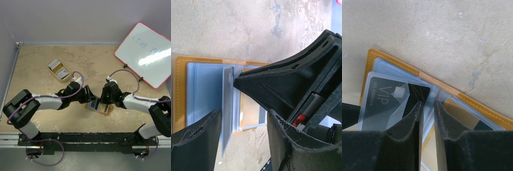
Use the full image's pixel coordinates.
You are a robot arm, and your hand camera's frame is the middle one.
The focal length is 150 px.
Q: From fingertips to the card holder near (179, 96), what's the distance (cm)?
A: 6.6
